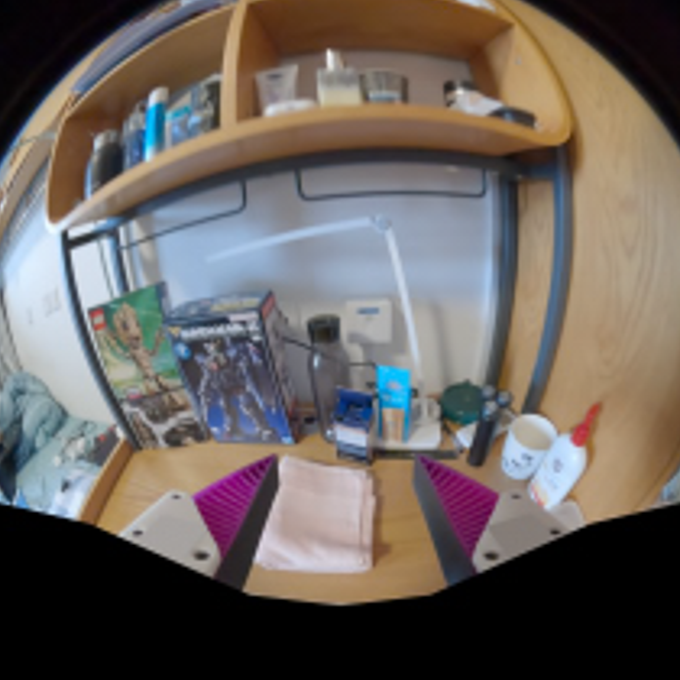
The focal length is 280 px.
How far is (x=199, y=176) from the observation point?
0.35m

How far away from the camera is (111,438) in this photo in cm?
70.5

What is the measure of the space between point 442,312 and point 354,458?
1.184 feet

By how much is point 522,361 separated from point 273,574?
2.010ft

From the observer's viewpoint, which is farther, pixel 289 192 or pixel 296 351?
pixel 296 351

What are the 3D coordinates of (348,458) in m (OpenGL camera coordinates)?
(0.015, -0.224, -0.507)

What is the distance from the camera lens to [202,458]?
52.6 cm

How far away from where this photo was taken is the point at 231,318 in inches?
16.48

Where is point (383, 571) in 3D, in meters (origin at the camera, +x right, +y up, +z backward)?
(0.062, -0.329, -0.297)

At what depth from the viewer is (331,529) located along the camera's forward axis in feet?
1.16

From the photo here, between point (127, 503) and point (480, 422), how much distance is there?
28.26 inches

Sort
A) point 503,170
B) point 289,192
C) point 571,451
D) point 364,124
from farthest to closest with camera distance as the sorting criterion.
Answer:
1. point 289,192
2. point 503,170
3. point 571,451
4. point 364,124

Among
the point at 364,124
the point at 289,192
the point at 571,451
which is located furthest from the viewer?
the point at 289,192

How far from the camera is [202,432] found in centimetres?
56.5

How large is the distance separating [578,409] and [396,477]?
0.34 metres

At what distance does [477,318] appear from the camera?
23.75 inches

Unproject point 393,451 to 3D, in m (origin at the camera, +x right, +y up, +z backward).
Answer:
(0.104, -0.216, -0.514)

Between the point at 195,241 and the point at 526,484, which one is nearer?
the point at 526,484

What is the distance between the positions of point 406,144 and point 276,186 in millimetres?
283

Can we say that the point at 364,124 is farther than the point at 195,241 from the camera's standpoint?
No

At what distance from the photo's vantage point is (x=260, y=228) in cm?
53.7

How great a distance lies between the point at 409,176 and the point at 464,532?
567 millimetres

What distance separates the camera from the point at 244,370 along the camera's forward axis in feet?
1.53
